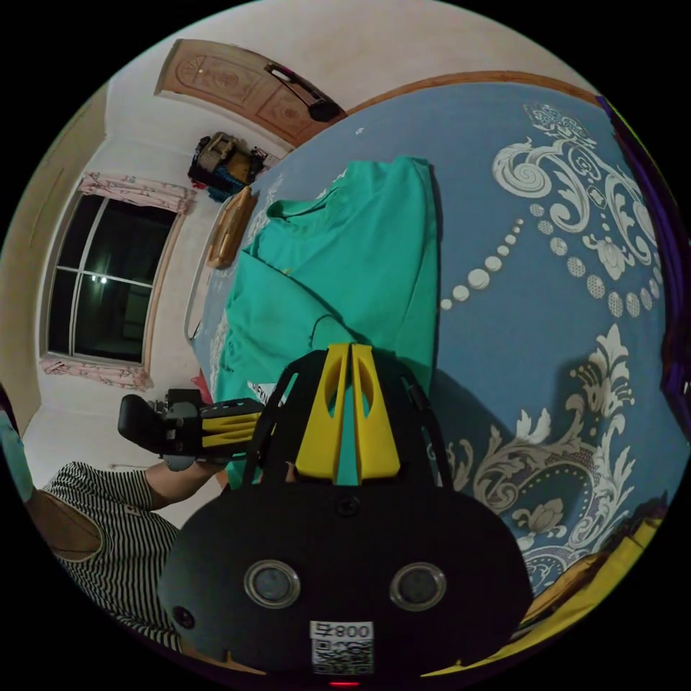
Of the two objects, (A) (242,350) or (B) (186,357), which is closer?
(A) (242,350)

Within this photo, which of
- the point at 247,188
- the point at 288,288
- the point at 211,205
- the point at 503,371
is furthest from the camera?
the point at 211,205

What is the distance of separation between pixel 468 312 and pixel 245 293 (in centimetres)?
58.5

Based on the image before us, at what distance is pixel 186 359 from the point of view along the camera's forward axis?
2765 millimetres

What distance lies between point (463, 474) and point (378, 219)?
0.345 m

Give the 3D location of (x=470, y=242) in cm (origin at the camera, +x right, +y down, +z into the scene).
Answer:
(14.7, -13.1, 19.6)

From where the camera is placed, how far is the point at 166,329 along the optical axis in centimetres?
257.7

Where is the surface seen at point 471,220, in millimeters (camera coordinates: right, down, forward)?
(154, -165, 194)

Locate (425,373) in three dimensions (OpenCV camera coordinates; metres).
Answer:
(0.084, 0.023, 0.210)

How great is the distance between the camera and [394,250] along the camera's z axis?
0.242 m

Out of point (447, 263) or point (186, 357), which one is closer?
point (447, 263)

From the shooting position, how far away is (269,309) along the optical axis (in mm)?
445

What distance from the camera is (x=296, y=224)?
0.440 m

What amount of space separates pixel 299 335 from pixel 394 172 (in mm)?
308

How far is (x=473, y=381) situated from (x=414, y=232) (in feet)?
0.608

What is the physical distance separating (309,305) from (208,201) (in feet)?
13.332

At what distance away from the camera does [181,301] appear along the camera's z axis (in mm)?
2677

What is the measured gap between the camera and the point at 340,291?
31.2cm

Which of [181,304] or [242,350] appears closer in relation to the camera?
[242,350]

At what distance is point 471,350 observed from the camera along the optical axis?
191 millimetres

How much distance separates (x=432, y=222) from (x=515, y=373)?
7.91 inches

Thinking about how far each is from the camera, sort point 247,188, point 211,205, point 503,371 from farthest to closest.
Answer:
1. point 211,205
2. point 247,188
3. point 503,371

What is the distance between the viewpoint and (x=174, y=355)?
2628mm
